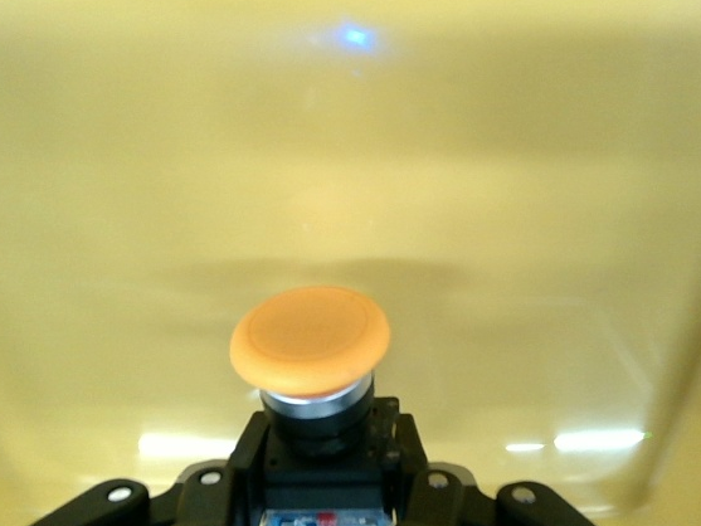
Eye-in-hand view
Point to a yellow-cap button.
(312, 345)
